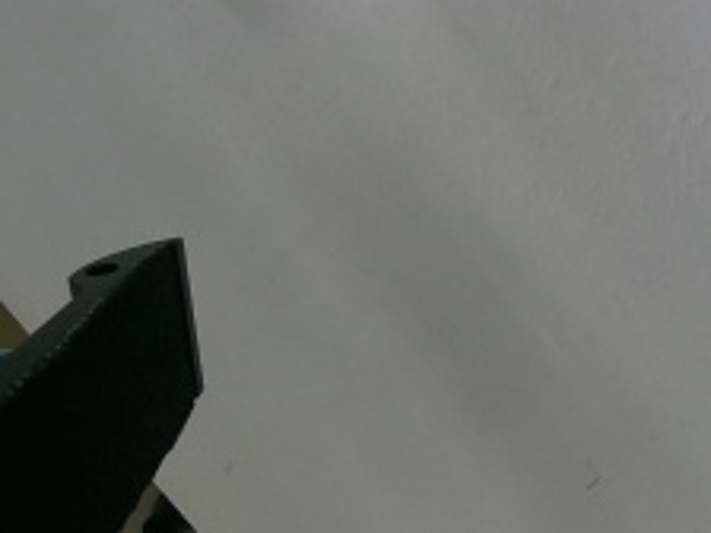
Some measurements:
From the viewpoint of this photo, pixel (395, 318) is 20.6 cm away.
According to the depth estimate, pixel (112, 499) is 8.3 cm from the camera.
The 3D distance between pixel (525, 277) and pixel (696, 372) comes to 5.9 cm.
